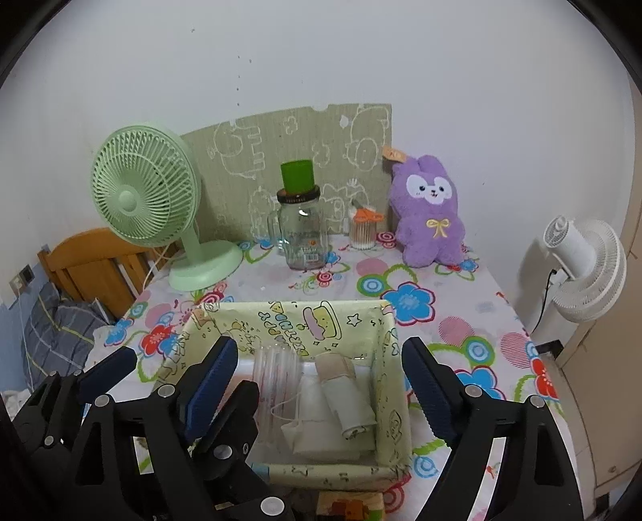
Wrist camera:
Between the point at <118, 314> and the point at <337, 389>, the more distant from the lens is the point at <118, 314>.
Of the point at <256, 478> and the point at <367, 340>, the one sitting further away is the point at <367, 340>.
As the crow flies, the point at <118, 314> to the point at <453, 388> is 108.2 cm.
